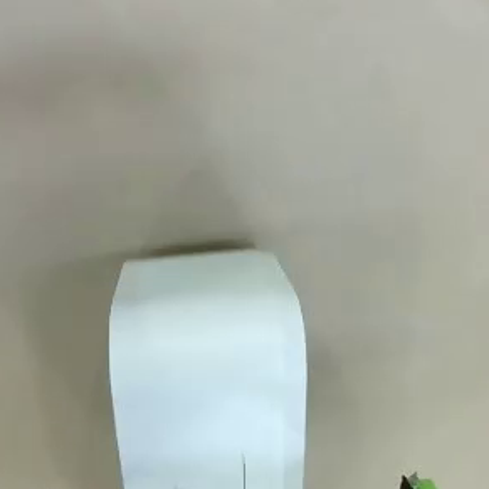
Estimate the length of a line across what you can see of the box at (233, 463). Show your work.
Actual span ≈ 4.6 cm
Endpoints: (120, 463), (303, 463)
Span in the image = 303 - 120 = 183 px
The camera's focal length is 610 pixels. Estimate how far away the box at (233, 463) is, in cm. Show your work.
Depth = focal length × actual span / span in the image = 610 × 4.6 / 183 = 15.3 cm
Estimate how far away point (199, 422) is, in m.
0.145
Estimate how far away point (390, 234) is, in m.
0.206
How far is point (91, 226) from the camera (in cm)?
20.1
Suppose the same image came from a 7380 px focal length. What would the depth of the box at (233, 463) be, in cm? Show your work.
Depth = focal length × actual span / span in the image = 7380 × 4.6 / 183 = 185.5 cm
